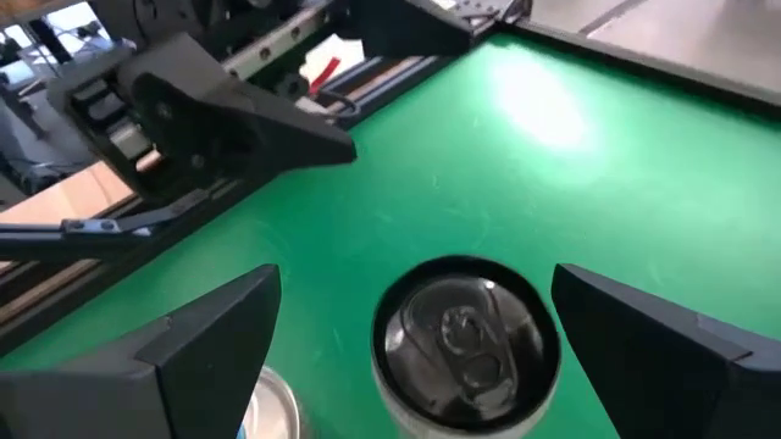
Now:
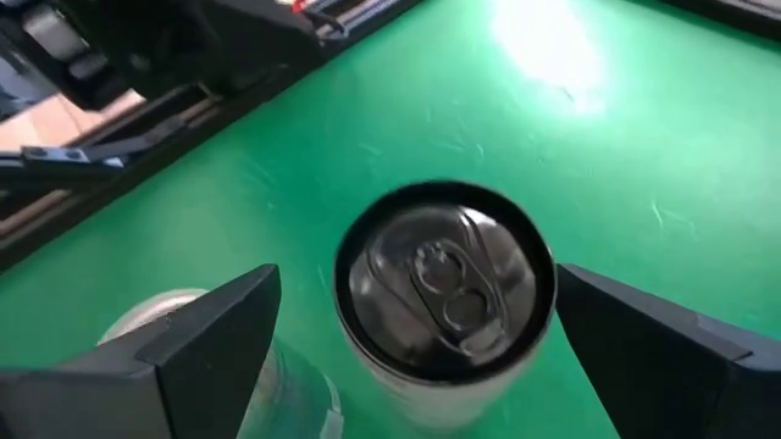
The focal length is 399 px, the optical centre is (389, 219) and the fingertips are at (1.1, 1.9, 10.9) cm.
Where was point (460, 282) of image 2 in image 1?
[478, 345]
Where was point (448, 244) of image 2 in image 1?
[470, 311]
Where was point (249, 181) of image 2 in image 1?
[267, 247]
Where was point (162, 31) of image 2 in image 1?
[217, 135]
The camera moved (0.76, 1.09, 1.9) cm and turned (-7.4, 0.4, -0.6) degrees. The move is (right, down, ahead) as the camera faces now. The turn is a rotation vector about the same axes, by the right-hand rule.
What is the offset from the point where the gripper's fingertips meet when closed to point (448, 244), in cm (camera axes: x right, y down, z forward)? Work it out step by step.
Same point in image 1: (470, 311)
Lens distortion: small
With the camera's turn undone = (470, 311) rotated by (7.4, -0.4, 0.6) degrees = (465, 259)
Disparity in x = 465 - 448 = 17 px
Pixels from centre = 465 - 389 = 76 px
Depth = (focal length * move right - pixels from centre * move ahead) / disparity = (399 * 0.76 - 76 * 1.9) / 17 = (303.24 - 144.4) / 17 = 158.84 / 17 = 9.3 cm
Right of the camera = (x - centre x) * depth / focal length = (448 - 389) * 9.3 / 399 = 1.4 cm
Down from the camera = (y - centre y) * depth / focal length = (244 - 219) * 9.3 / 399 = 0.6 cm
Offset = (right, down, depth) - fingertips = (1.4, 0.6, 9.3) - (1.1, 1.9, 10.9) = (0.3, -1.3, -1.6) cm
Would the fingertips close on that exact spot? maybe
